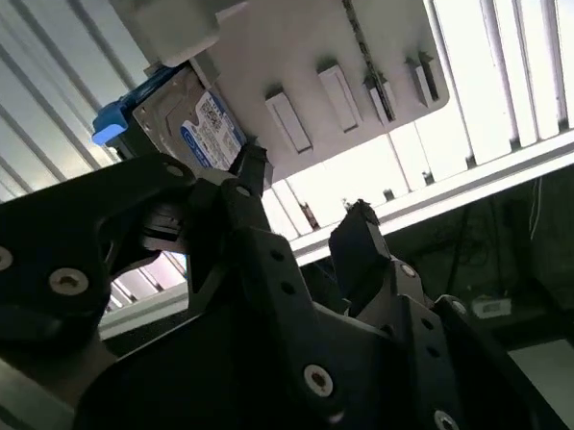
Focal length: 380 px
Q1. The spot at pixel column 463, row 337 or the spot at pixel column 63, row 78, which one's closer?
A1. The spot at pixel column 463, row 337.

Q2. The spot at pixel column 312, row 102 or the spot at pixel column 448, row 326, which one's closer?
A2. The spot at pixel column 448, row 326.

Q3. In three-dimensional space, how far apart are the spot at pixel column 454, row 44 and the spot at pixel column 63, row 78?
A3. About 32.2 cm.

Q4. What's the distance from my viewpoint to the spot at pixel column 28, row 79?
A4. About 31.7 cm.

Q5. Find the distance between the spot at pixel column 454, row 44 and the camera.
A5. About 30.2 cm.

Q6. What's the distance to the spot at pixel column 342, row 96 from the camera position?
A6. About 30.9 cm.

